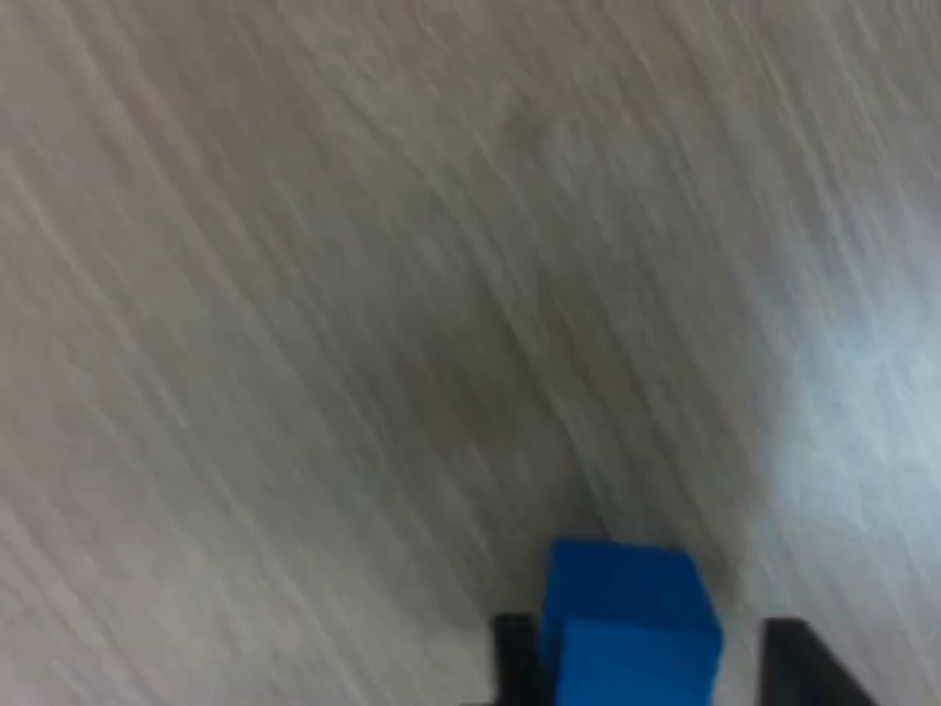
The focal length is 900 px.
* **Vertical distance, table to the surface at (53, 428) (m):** 0.000
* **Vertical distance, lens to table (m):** 0.147
